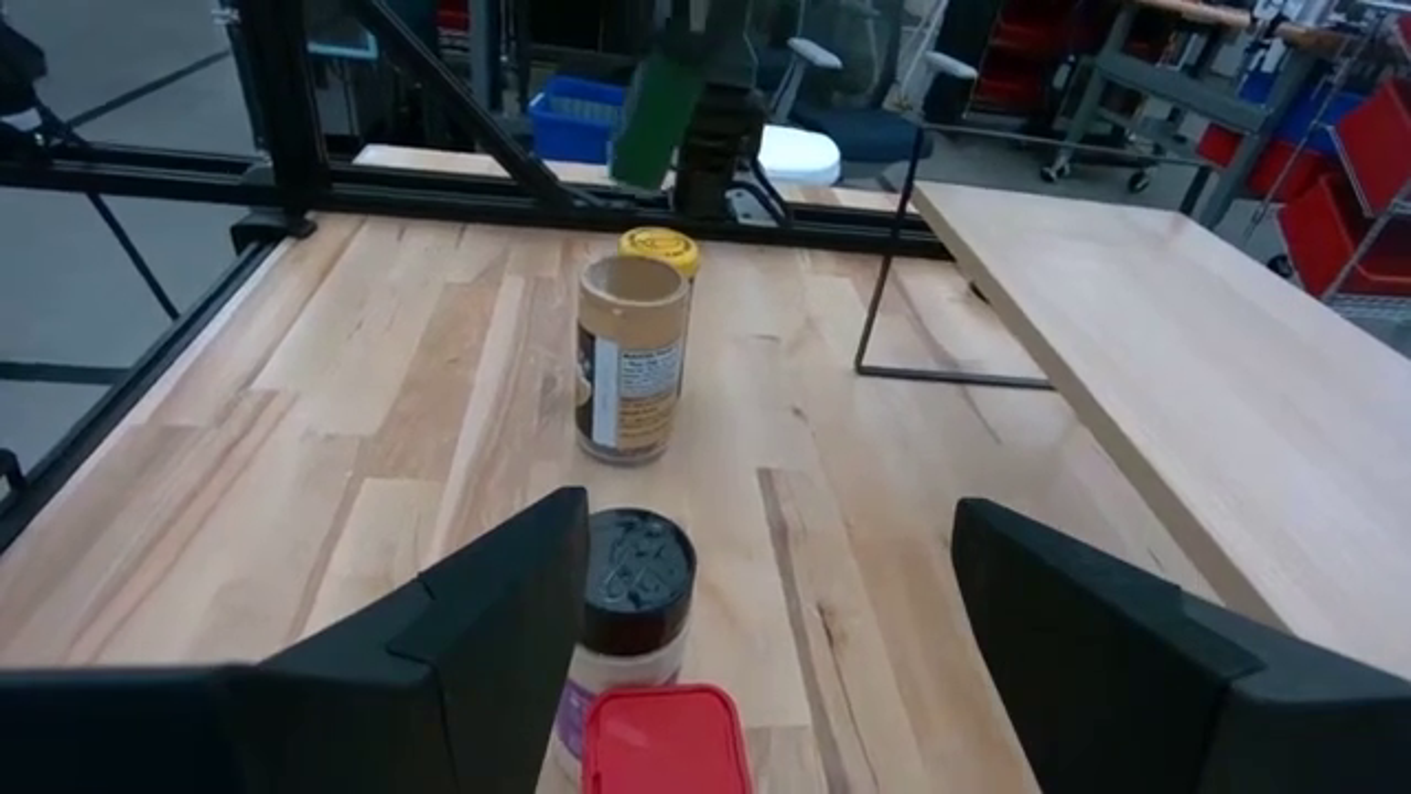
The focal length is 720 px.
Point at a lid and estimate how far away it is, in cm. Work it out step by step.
Position in the image: (664, 746)
Edges: (587, 738), (741, 738)
Size in the image = 741 − 587 = 154 px
Physical size ≈ 4.6 cm
Depth = focal length × physical size / size in the image = 720 × 4.6 / 154 = 21.5 cm
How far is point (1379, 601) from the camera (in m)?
0.202
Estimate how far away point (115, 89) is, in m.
3.066
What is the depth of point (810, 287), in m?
0.647
